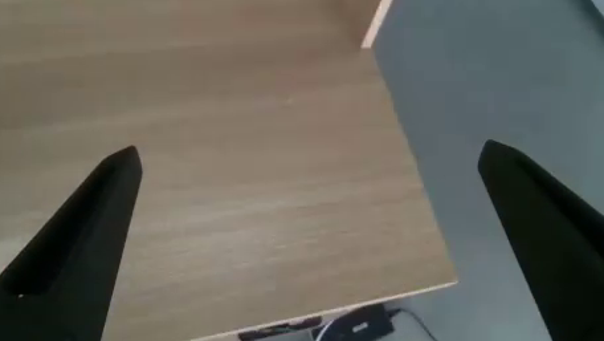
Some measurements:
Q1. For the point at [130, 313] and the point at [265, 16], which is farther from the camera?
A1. the point at [265, 16]

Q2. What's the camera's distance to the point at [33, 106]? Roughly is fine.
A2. about 51 centimeters

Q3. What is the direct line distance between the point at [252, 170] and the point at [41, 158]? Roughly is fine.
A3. about 25 centimeters

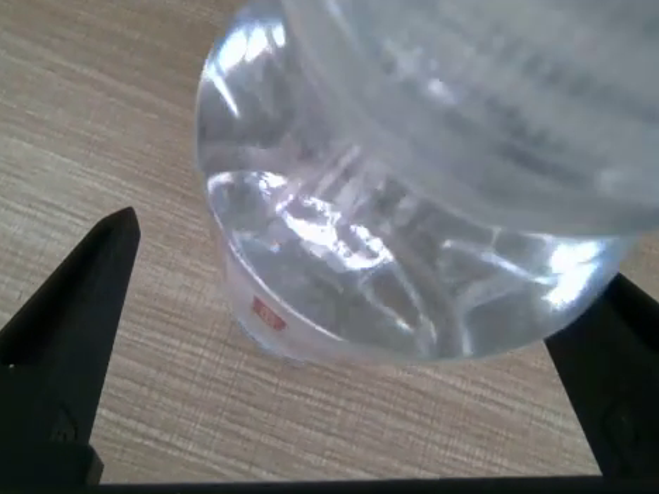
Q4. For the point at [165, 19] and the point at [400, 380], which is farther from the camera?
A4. the point at [165, 19]

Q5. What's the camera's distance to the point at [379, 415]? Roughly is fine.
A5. about 20 centimeters

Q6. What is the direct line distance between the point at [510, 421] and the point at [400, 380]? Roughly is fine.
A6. about 5 centimeters

